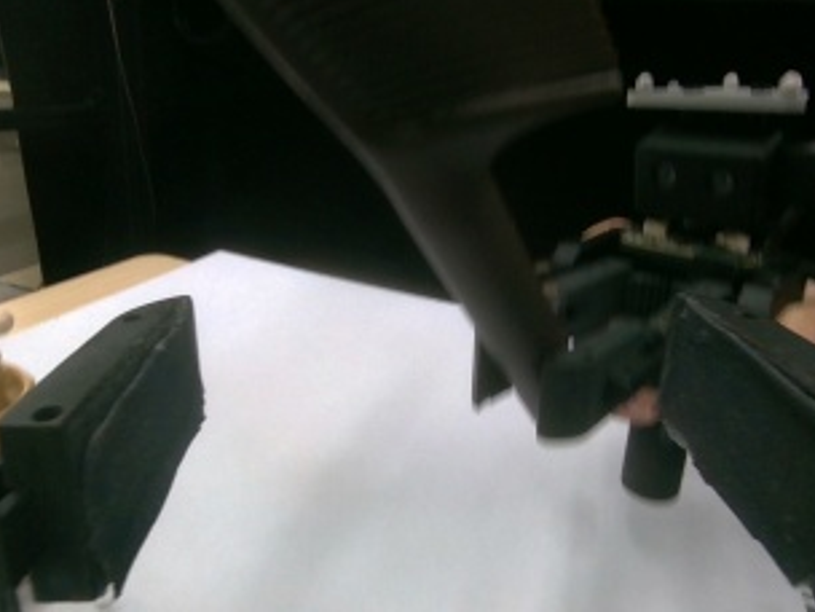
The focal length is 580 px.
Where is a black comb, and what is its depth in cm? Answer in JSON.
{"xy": [432, 57], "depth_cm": 8.8}
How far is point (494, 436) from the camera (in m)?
0.349
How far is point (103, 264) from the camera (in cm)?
142.7
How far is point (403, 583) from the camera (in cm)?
24.7
